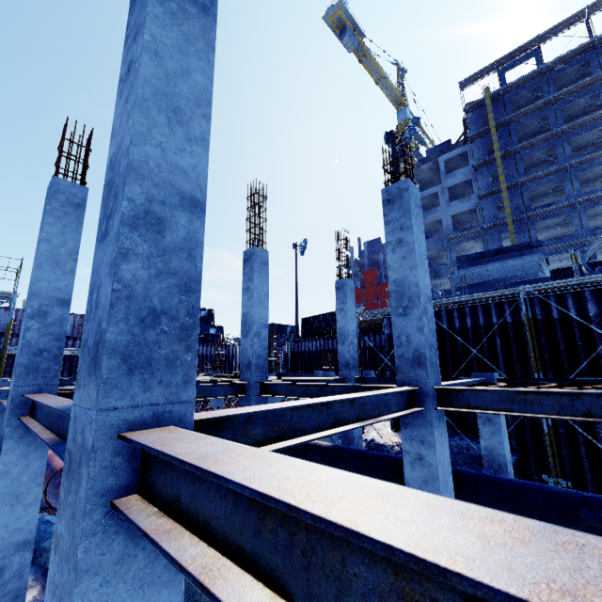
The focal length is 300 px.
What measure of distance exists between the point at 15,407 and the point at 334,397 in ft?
17.6

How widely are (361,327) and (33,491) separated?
26589 mm

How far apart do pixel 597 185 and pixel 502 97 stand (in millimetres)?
14425

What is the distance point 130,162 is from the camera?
210cm

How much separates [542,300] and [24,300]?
46949 mm

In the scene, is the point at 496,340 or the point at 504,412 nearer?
the point at 504,412

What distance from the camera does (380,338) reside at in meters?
25.3

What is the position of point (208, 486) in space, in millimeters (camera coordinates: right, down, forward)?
(-412, 827, 1340)

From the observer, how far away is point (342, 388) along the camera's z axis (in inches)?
268

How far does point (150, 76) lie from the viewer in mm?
2311

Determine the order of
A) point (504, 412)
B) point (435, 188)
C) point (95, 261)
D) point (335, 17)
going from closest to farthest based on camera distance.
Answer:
point (95, 261) → point (504, 412) → point (435, 188) → point (335, 17)

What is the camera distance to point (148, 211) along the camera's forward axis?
2131mm

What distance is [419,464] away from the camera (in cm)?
520

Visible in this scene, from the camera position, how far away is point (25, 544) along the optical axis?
486cm

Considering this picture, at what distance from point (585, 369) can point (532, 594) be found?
14295 millimetres

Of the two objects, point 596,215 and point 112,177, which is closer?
point 112,177

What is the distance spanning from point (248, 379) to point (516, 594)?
28.3ft

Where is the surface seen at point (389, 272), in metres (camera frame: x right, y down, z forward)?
(1.81, -0.58, 6.12)

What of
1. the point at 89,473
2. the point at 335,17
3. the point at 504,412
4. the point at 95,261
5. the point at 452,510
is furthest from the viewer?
the point at 335,17

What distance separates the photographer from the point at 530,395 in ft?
14.9

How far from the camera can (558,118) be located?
32.1 meters

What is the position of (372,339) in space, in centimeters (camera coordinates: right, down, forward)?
(613, 324, 2562)

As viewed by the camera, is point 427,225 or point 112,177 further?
point 427,225
